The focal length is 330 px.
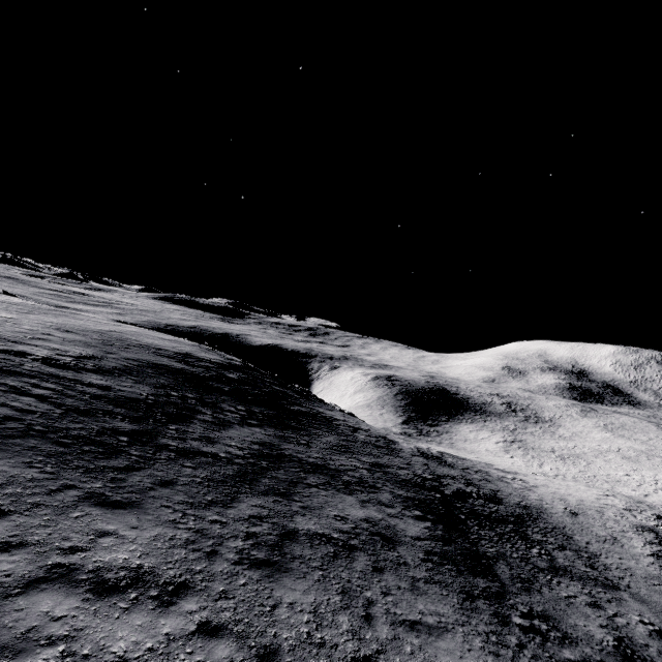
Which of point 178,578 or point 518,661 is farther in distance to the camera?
point 518,661

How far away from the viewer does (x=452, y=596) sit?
10.5 m

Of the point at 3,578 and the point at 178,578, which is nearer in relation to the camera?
the point at 3,578

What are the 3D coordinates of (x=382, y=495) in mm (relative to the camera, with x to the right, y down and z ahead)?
(2533, 8162, 16375)

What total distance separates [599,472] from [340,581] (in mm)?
61629

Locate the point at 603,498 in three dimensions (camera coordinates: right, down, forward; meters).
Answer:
(25.87, 15.86, 31.42)

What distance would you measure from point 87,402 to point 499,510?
916 inches

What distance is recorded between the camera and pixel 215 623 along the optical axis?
253 inches

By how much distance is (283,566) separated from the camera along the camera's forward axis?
28.9ft

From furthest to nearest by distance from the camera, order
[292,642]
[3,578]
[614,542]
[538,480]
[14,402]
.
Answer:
[538,480], [614,542], [14,402], [292,642], [3,578]

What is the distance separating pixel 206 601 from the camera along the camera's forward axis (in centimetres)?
681

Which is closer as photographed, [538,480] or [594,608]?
[594,608]

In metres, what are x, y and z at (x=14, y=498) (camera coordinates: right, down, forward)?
(-7.17, 3.79, 7.51)

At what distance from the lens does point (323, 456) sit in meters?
18.2

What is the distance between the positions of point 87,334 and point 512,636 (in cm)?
2822

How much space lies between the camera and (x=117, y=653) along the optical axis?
17.2 feet

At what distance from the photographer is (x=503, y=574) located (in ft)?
43.8

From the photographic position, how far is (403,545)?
41.1 feet

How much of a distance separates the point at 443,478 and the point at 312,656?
62.3 feet

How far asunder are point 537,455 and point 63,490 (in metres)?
70.5

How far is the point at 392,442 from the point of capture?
93.5ft

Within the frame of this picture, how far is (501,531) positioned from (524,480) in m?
16.1

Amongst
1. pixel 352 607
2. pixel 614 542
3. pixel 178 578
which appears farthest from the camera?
pixel 614 542
